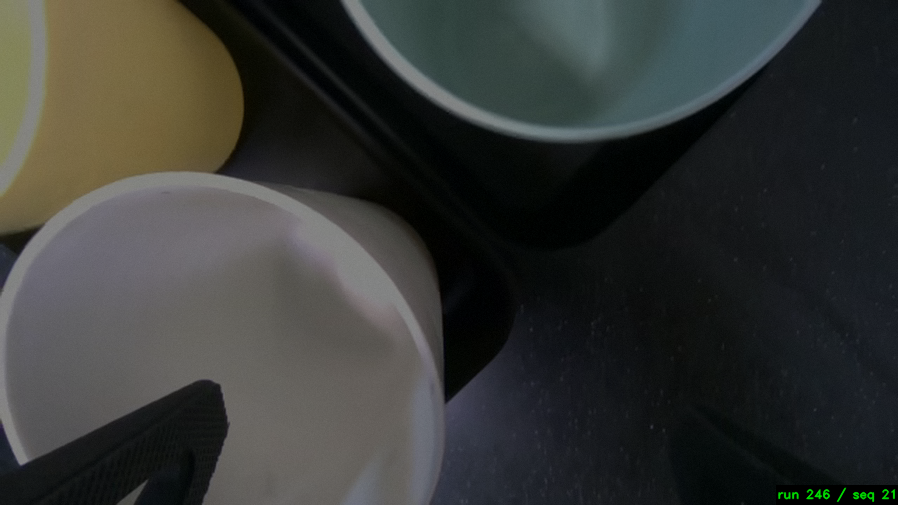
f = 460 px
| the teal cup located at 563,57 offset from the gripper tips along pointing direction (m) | 0.095 |
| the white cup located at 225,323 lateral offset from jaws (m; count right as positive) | -0.074 |
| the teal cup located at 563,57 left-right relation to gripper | right |
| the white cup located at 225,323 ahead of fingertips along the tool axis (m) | 0.039 |
